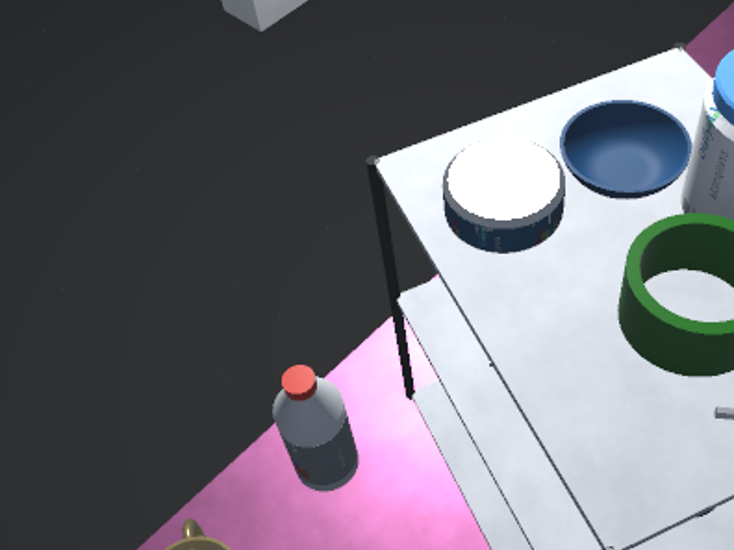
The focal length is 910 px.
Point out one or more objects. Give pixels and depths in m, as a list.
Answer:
- bottle (316, 430): 0.831 m

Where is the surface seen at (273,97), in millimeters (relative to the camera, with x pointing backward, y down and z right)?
(-2628, -505, -263)

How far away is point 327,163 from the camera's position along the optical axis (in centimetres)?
244.1

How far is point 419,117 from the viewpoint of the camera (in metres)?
2.509

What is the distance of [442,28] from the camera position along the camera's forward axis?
2732 mm

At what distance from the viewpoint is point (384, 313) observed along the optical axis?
212.0cm

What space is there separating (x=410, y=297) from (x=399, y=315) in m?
0.029

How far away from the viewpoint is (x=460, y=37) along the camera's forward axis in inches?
106.16

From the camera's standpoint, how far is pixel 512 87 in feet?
8.332

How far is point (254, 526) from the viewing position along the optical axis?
910mm

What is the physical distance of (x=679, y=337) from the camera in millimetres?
526

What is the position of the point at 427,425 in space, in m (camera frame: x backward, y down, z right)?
(-0.947, 0.157, 0.063)
